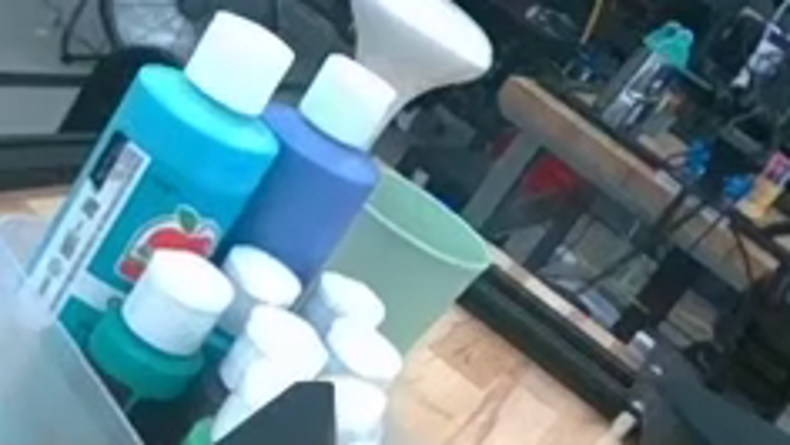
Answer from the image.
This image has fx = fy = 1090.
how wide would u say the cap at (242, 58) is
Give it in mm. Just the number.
26
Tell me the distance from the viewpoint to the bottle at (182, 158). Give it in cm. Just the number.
32.3
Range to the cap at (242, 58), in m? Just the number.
0.328
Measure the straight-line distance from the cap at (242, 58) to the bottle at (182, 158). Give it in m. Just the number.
0.036
